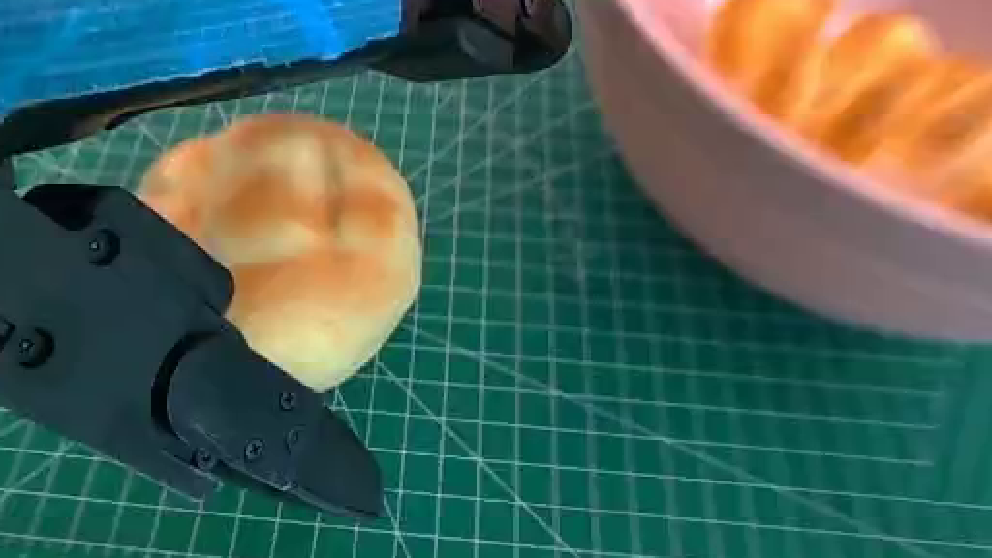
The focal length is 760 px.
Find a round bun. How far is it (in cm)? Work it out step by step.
Location: (295, 241)
Endpoints: (227, 127), (385, 342)
Apparent size = sqrt((385 - 227)**2 + (342 - 127)**2) = 267 px
Real size ~ 6.9 cm
Distance = focal length * real size / apparent size = 760 * 6.9 / 267 = 19.6 cm
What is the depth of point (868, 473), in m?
0.19
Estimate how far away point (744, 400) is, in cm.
20.4
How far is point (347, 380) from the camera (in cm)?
20.4
